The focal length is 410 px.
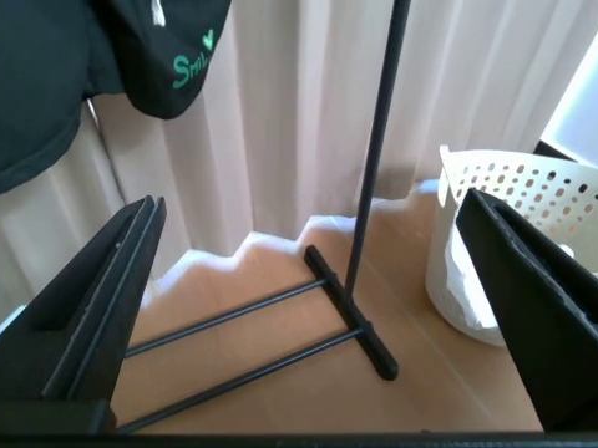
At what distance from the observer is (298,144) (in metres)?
0.978

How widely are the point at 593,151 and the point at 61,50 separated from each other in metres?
1.573

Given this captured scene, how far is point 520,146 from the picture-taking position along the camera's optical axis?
1493 millimetres

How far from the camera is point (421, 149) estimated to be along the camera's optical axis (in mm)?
1267

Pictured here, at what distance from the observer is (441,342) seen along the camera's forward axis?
38.82 inches

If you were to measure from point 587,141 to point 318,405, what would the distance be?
124.8 cm

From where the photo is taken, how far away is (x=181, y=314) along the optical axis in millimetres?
1020

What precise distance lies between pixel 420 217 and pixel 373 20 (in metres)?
0.648

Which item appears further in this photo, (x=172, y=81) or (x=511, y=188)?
(x=511, y=188)

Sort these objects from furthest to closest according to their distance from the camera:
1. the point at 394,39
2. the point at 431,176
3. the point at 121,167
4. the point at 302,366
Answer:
1. the point at 431,176
2. the point at 302,366
3. the point at 121,167
4. the point at 394,39

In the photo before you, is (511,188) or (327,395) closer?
(327,395)

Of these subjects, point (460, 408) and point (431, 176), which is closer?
point (460, 408)

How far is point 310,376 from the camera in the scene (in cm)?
91.1

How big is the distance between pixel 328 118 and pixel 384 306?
498 mm

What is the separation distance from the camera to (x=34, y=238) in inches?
31.46

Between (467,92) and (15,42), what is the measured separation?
45.10 inches

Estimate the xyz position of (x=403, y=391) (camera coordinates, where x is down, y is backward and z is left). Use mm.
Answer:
(361, -893, -222)

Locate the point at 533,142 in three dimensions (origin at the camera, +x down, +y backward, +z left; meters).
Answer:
(-0.295, -1.509, -0.843)

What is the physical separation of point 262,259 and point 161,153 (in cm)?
43.7

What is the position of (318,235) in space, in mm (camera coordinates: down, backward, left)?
(34, -1240, -54)

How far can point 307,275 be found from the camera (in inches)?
44.40

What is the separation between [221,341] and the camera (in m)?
0.964

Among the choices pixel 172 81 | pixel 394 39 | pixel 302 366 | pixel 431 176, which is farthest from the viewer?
pixel 431 176
